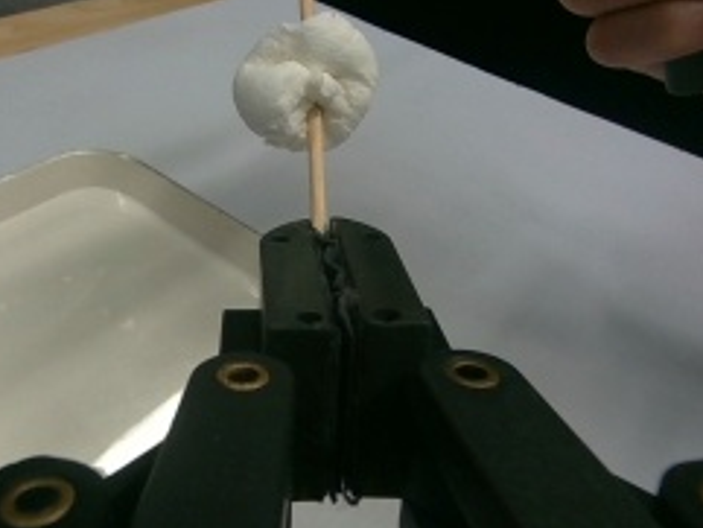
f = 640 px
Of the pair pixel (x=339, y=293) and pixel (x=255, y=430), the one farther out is pixel (x=339, y=293).
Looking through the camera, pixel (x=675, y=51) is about 0.198 m away.
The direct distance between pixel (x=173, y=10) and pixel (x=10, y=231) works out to 0.345 m.
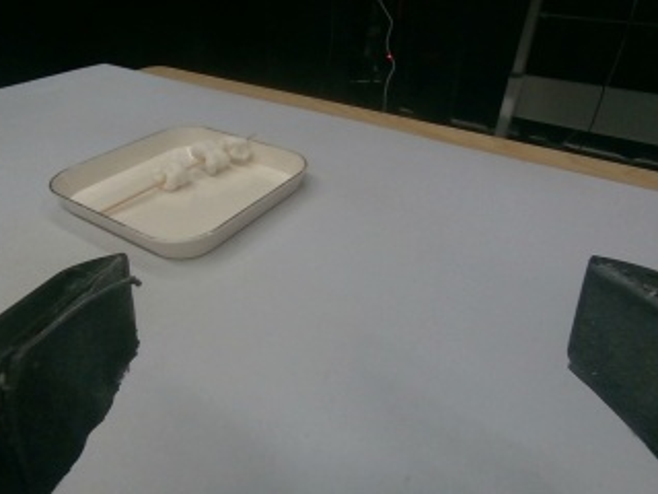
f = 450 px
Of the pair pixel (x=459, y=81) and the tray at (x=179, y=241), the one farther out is pixel (x=459, y=81).
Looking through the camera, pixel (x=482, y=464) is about 0.175 m away.
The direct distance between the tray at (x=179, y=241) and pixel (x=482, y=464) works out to 0.189 m.
